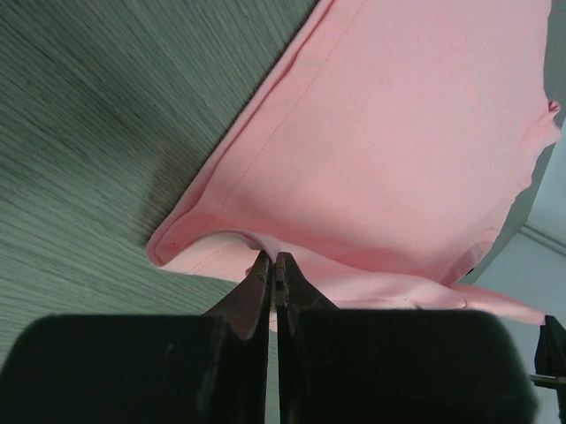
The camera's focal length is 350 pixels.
Q: How far away from the viewer does the spot at (488, 266) sit? Reply in plain English.
A: Depth: 0.892 m.
Q: How far away from the viewer does the spot at (262, 42) sit? Reply in plain English.
A: Depth: 0.157 m.
Q: How far away from the viewer does the spot at (146, 276) sit? Reply in plain English.
A: Depth: 0.186 m.
Q: How far away from the viewer does the spot at (358, 223) sit? Reply in plain English.
A: Depth: 0.300 m.
Q: How far away from the viewer does the spot at (154, 111) sit? Reply in plain English.
A: Depth: 0.143 m.
Q: How far away from the viewer does the spot at (500, 134) sit? Reply in plain English.
A: Depth: 0.415 m.
Q: Need depth of the spot at (220, 295) from the camera. Reply in plain English.
A: That's 0.235 m.
